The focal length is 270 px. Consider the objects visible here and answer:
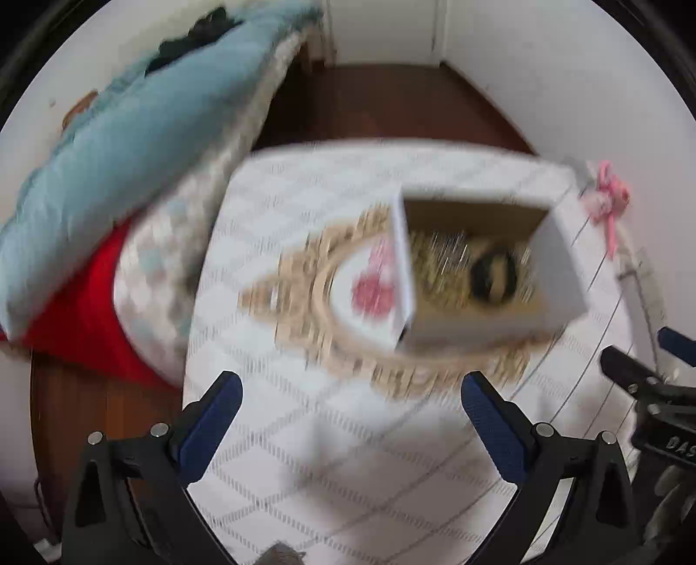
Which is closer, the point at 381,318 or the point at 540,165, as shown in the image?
the point at 381,318

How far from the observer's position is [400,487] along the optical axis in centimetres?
18.4

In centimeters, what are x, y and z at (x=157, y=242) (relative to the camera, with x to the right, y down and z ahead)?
(-24.7, -6.8, 27.3)

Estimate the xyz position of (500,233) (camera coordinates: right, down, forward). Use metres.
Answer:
(0.166, -0.068, 0.257)

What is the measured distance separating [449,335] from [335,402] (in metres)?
0.11

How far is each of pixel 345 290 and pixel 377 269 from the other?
0.129 ft

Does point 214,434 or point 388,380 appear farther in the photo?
point 388,380

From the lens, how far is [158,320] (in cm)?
25.6

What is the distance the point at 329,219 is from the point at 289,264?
0.07m

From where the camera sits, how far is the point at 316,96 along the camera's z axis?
1.24 metres

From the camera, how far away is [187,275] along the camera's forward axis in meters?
0.30

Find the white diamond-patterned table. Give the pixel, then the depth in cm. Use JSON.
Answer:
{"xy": [305, 435], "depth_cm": 20.7}

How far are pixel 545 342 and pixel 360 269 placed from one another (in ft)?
0.70

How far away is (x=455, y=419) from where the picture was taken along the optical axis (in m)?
0.20

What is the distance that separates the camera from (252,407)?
0.714ft

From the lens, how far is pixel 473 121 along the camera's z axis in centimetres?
110.2

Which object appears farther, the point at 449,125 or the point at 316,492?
the point at 449,125

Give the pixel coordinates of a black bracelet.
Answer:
(494, 276)

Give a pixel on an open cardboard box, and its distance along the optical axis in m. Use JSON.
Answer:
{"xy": [561, 270], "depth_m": 0.203}

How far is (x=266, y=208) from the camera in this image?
30.9cm
